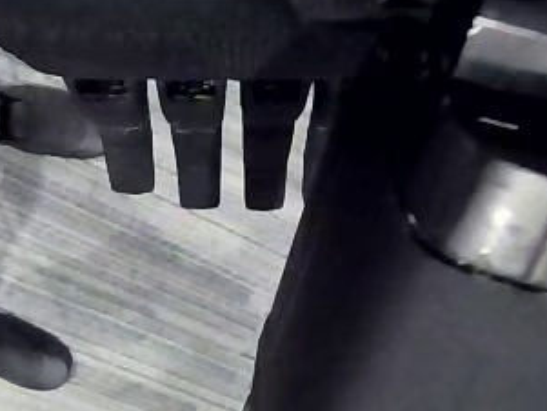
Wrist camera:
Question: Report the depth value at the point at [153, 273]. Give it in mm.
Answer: 630 millimeters

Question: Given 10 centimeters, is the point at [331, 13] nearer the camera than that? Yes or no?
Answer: yes

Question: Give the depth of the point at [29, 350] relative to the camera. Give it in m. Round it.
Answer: 0.61 meters

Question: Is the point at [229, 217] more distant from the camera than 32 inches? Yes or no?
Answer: no

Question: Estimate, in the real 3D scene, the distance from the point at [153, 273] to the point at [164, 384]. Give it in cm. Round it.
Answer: 14 centimeters

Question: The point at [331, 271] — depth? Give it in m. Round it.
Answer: 0.06 meters

